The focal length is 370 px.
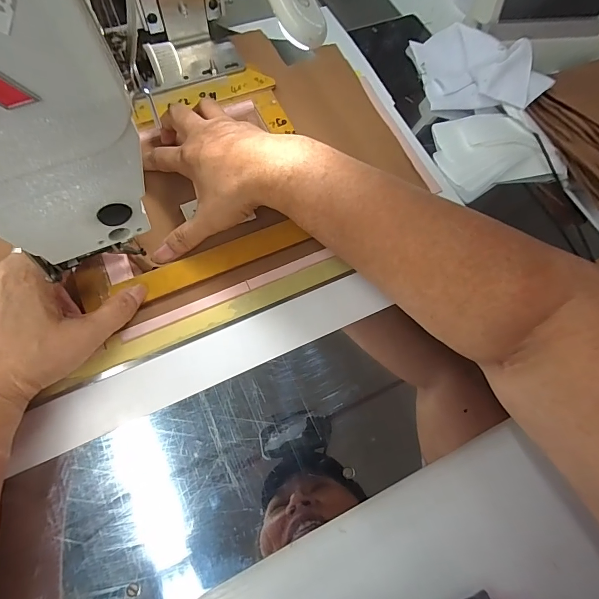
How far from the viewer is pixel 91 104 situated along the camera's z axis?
0.467ft

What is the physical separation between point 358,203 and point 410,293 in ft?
0.228

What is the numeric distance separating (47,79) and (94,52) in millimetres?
19

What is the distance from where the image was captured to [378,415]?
909mm

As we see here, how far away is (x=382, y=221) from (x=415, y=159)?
186mm

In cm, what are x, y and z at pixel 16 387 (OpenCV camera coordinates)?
(-17.8, 5.5, 23.1)

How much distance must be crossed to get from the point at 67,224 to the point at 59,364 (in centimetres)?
9.9

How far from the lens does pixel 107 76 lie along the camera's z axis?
13.8 centimetres

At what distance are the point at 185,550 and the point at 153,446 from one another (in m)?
0.071

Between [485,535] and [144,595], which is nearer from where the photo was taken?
[144,595]

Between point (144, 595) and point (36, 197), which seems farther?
point (144, 595)

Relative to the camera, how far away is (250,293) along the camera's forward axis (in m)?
0.317

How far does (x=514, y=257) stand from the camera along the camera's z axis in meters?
0.215

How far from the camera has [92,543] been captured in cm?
24.7

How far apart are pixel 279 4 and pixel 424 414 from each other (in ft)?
1.160

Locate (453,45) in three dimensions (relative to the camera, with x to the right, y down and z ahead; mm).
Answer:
(175, -289, 417)

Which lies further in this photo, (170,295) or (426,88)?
(426,88)

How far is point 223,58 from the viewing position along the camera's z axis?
387 millimetres

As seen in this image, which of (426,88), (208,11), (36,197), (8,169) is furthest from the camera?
(426,88)

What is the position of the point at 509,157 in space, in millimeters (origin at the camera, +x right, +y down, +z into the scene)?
(214, -144, 373)

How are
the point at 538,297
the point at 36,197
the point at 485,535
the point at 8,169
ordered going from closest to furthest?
1. the point at 8,169
2. the point at 36,197
3. the point at 538,297
4. the point at 485,535

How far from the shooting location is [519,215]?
0.426 meters

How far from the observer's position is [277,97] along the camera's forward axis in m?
0.396
